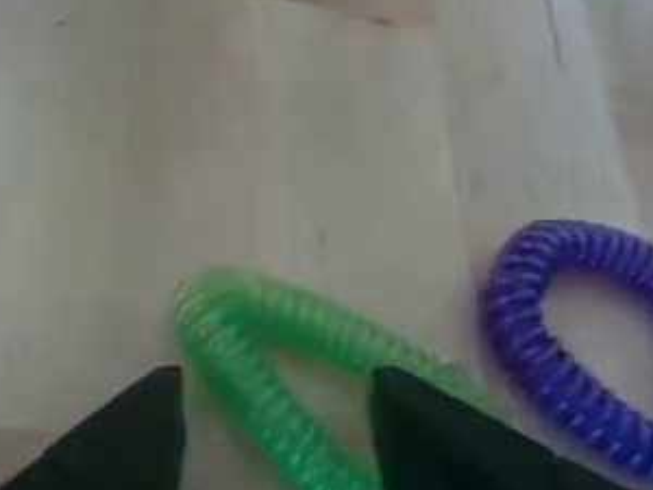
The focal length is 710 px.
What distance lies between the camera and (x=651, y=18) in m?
0.179

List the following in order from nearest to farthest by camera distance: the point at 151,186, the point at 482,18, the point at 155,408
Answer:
the point at 155,408
the point at 151,186
the point at 482,18

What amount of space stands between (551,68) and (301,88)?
0.195 ft

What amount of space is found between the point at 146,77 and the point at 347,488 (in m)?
0.073

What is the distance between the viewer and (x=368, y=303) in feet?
0.387

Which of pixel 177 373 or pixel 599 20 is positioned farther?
pixel 599 20

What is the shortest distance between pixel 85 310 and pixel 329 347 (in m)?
0.038

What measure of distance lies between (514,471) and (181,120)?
0.243 feet

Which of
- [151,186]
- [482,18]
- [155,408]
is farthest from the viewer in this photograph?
[482,18]

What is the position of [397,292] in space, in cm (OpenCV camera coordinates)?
(1.1, 0.8, 12.1)

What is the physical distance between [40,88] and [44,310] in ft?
0.121

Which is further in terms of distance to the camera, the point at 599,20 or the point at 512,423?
the point at 599,20

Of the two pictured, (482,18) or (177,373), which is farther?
(482,18)

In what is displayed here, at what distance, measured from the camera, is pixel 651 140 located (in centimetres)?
16.1

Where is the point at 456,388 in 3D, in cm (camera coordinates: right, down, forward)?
(2.0, 2.3, 11.7)

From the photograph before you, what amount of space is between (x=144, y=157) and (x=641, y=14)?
0.127 metres

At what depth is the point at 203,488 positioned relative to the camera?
0.319 feet

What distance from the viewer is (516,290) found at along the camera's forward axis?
0.412ft

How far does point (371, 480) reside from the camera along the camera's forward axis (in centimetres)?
10.5

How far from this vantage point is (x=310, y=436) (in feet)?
0.335

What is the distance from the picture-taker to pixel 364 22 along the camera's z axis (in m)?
0.141

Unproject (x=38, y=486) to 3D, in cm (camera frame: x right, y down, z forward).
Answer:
(-2.7, 2.3, 6.3)

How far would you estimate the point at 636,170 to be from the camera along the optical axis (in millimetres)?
155
